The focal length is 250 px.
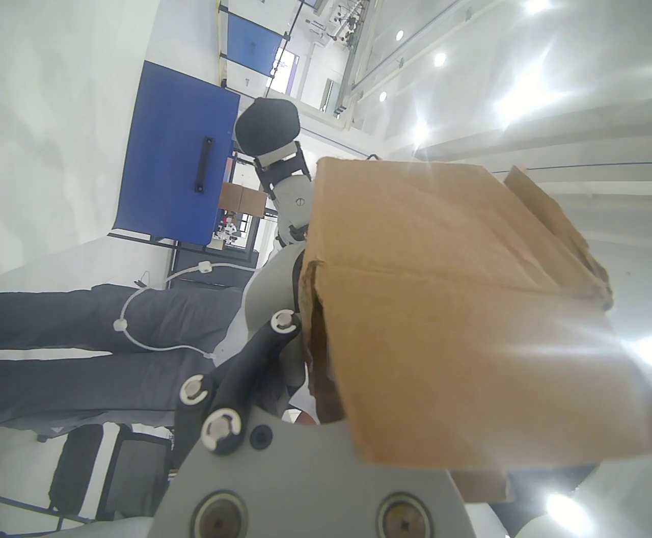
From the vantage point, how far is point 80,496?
2.804 feet

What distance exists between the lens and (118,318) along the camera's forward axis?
2.424 ft

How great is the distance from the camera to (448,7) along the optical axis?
3.881m

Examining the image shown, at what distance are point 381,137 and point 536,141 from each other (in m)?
3.453

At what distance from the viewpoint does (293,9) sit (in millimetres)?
3435

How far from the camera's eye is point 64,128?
27.5 centimetres

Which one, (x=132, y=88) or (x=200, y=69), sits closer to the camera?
(x=132, y=88)

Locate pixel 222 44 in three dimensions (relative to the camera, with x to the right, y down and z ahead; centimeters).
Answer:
(-169.7, -405.3, 414.5)

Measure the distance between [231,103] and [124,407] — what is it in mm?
872

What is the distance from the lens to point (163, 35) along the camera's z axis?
2001 mm

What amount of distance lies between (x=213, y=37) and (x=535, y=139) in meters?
5.806

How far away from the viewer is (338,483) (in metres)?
0.051

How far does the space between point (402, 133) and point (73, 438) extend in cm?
719.7

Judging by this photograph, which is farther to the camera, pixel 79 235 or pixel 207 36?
pixel 207 36

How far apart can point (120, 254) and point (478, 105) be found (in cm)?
609.6

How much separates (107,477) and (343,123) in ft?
23.664

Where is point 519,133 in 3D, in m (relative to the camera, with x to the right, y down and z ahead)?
(3.659, -2.454, 4.151)

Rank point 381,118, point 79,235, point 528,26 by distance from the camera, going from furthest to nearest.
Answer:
point 381,118 → point 528,26 → point 79,235

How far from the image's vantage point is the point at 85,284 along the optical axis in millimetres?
1665

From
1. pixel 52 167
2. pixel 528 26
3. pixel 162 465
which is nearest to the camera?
pixel 52 167

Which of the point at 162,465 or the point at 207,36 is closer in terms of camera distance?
the point at 162,465

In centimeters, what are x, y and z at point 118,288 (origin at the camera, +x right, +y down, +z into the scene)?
(-67.3, 6.4, 80.3)

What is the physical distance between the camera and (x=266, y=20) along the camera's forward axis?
3599 millimetres
